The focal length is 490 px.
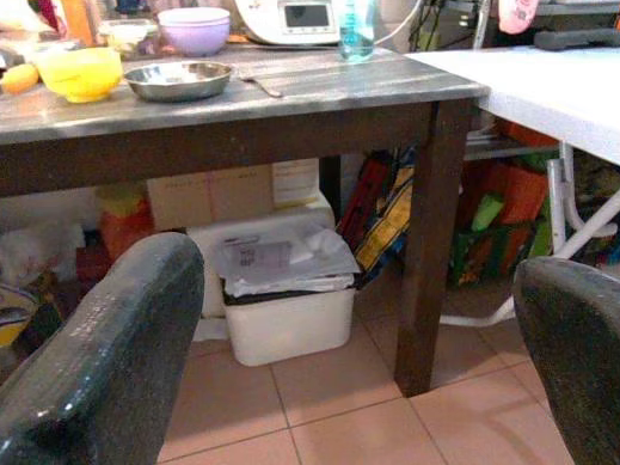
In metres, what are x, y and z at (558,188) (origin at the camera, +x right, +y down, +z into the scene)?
(0.484, -0.086, 0.921)

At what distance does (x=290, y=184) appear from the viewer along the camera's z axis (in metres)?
1.298

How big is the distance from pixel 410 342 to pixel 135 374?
3.271 ft

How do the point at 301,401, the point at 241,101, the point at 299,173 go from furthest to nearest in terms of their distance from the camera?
the point at 299,173
the point at 301,401
the point at 241,101

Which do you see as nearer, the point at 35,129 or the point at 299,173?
the point at 35,129

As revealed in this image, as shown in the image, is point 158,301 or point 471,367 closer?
point 158,301

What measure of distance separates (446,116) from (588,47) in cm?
54.1

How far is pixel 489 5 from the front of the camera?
1.022m

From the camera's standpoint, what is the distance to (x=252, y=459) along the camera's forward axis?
97.2 cm

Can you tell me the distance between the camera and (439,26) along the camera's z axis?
3.976 ft

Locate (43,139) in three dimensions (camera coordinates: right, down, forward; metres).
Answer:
(-0.320, -0.112, 0.594)

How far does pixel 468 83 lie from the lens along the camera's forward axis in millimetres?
744

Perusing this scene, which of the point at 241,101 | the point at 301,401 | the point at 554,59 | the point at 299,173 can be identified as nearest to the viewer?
the point at 241,101

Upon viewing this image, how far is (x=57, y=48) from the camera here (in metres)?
0.804

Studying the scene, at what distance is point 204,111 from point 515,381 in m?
0.927

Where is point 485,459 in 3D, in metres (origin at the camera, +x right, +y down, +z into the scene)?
(0.351, 0.453, 0.949)

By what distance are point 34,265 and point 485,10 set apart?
118.4 centimetres

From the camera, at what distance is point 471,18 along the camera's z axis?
41.56 inches

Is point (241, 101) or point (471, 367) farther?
point (471, 367)

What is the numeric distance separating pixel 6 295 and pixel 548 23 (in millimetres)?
1387

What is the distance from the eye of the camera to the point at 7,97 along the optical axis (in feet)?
2.349

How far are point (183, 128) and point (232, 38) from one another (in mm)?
560

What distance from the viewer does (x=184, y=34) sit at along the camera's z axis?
0.930m
